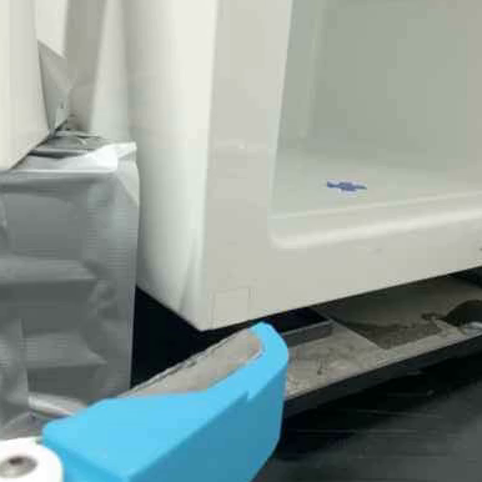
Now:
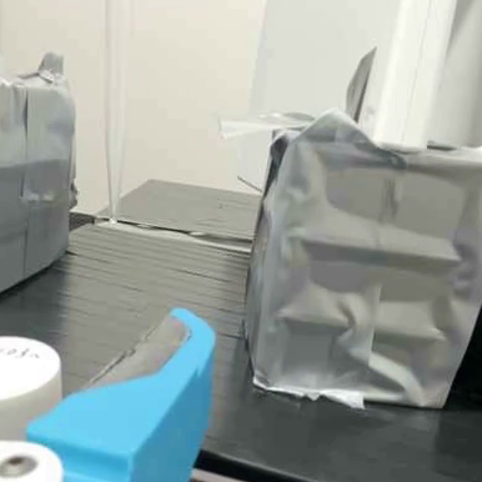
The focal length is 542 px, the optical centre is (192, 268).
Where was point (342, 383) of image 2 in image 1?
[14, 431]
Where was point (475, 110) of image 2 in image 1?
[128, 101]
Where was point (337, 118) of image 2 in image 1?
out of view
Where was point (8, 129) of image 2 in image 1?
out of view
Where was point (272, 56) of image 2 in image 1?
out of view
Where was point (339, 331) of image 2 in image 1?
out of view
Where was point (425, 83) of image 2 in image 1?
out of view
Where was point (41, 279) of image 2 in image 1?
out of view
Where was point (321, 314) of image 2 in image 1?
out of view
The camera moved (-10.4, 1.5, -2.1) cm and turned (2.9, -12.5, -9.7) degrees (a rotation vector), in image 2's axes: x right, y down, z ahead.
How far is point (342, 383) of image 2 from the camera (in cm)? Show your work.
Same point in image 1: (14, 431)
Lens distortion: small
Corrected for the turn = (14, 431) rotated by (-2.9, 12.5, 9.7) degrees = (110, 431)
Disparity in x = 110 − 342 = -232 px
Pixels from centre = 110 − 192 = -82 px
Depth = (focal length × move right − pixels from centre × move ahead) ÷ disparity = (542 × (-10.4) − (-82) × (-2.1)) ÷ (-232) = (-5636.8 − 172.2) ÷ (-232) = -5809 ÷ (-232) = 25.0 cm
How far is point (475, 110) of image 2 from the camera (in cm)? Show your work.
Same point in image 1: (128, 101)
Lens distortion: too large to triangulate
Depth ≈ 27.6 cm
